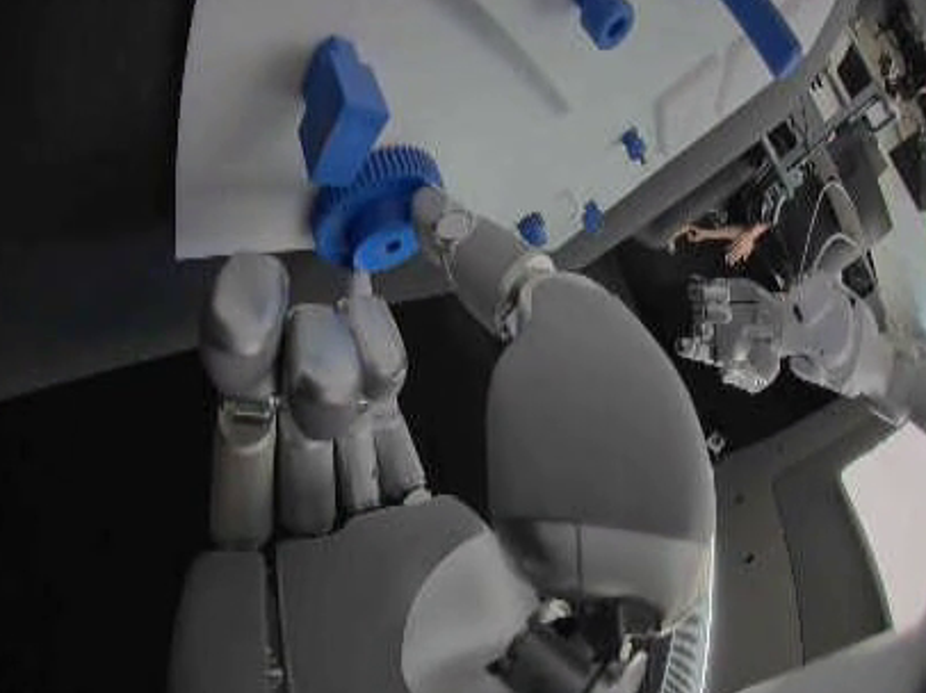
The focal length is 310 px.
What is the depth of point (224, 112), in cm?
6.6
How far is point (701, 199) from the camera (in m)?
1.069
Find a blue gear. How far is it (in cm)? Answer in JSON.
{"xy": [366, 222], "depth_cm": 11.7}
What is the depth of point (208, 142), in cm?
7.0
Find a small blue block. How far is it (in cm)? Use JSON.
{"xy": [347, 112], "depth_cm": 5.8}
